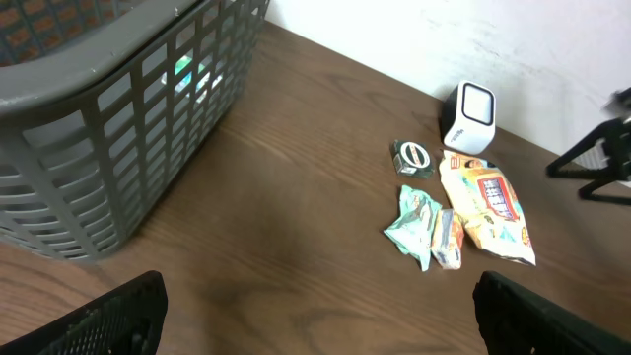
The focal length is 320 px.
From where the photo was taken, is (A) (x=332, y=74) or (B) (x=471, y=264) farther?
(A) (x=332, y=74)

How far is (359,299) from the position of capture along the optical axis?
401 mm

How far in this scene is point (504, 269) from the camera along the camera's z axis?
50.4 centimetres

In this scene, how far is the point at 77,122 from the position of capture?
173mm

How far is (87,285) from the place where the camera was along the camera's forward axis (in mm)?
318

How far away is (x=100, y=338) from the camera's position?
71mm

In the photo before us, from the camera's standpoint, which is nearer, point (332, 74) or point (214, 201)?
point (214, 201)

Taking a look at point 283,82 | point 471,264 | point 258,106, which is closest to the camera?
point 471,264

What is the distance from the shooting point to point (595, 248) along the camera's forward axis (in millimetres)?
606

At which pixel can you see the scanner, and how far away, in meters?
(468,116), 0.608 meters

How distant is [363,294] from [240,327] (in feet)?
0.51

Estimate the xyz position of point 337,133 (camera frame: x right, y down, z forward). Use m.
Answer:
(0.034, -0.078, 0.559)

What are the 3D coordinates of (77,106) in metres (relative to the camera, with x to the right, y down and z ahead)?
(-0.115, -0.034, 0.151)

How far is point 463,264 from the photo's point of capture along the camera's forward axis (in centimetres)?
48.4

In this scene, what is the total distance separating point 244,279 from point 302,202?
13.4 cm

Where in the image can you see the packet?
(489, 213)

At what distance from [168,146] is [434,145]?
49.6 cm

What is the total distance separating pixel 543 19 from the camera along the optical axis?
57.4 cm

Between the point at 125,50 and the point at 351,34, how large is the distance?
23.31 inches
